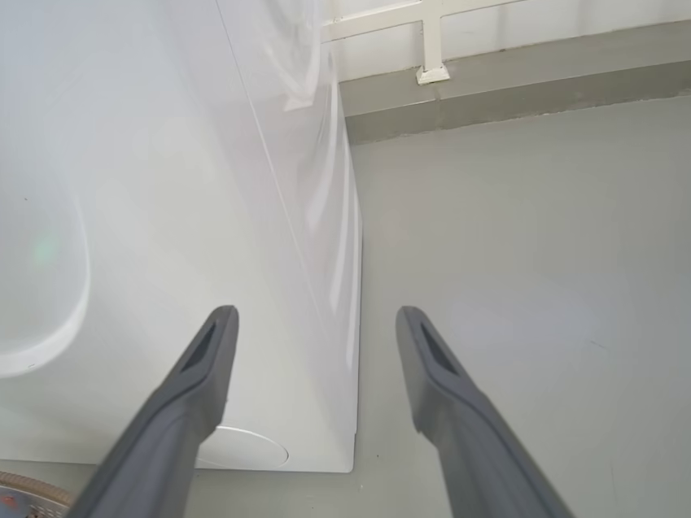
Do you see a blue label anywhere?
no
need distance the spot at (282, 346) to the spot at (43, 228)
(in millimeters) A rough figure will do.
152
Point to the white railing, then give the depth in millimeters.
(426, 17), 794 mm
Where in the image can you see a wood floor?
not visible
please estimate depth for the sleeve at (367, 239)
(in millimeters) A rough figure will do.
not in the image
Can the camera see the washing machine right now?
yes
